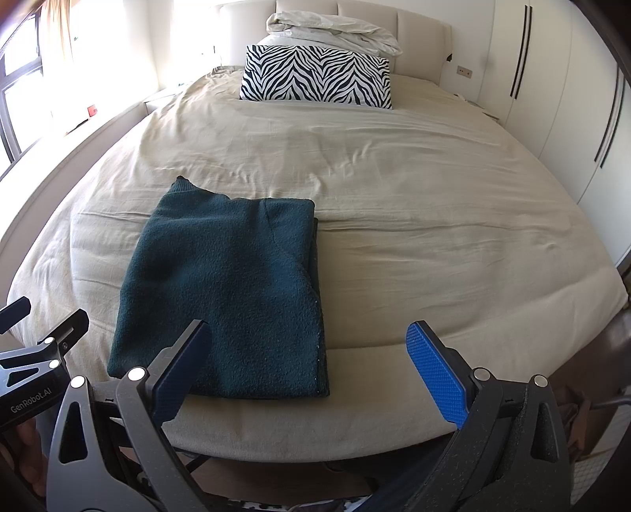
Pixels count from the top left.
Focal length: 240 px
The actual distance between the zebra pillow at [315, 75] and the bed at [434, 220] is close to 0.754 m.
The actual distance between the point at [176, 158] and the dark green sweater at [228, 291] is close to 0.424 m.
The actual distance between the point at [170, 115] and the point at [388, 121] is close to 0.773 m.
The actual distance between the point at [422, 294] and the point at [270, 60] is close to 0.967 m.
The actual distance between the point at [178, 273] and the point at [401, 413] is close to 0.270 m.
